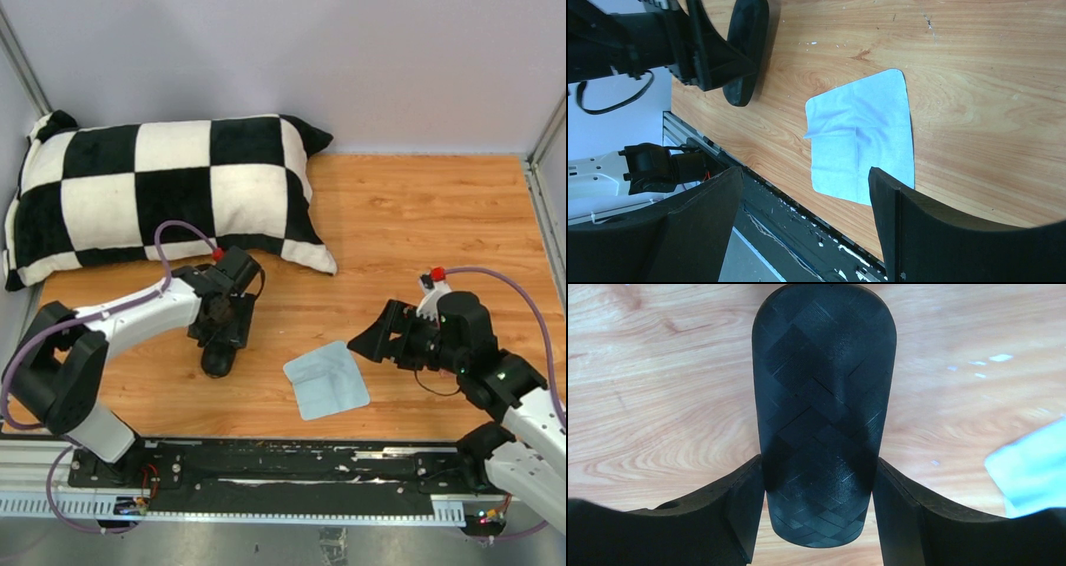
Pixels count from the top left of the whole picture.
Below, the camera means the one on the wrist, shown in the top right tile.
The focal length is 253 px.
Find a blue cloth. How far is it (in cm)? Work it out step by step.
Location: (861, 138)
Endpoints: (850, 83), (868, 205)
Size in the image = √((868 - 850)² + (205 - 83)²) = 123 px
True size ≈ 13.3 cm
Distance = focal length × true size / size in the image = 253 × 13.3 / 123 = 27.4 cm
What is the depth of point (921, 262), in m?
0.078
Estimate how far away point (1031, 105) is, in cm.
17.3
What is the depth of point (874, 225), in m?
0.269
